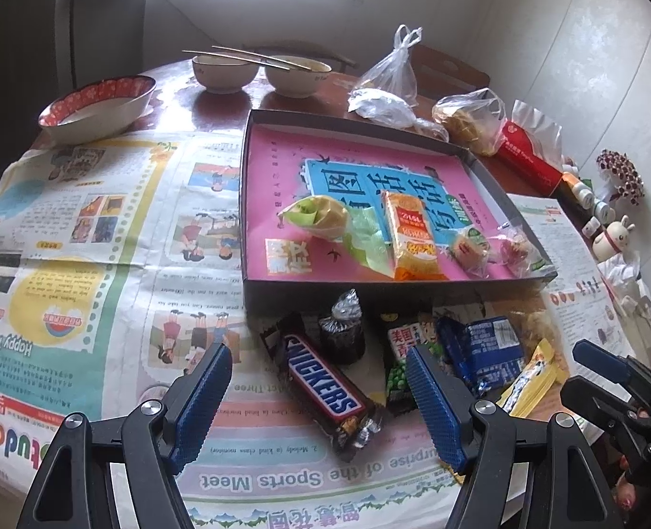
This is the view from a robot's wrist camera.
Prompt: Determine the distance from point 284,142 to point 140,84.
a. 253 millimeters b. 550 millimeters
Response: a.

Prompt: what is distance of point 376,254 to the camera
a. 227 millimeters b. 457 millimeters c. 921 millimeters
Response: a.

Prompt: Would you say point 140,84 or point 234,486 is farther from the camera?
a. point 140,84 b. point 234,486
Response: a.

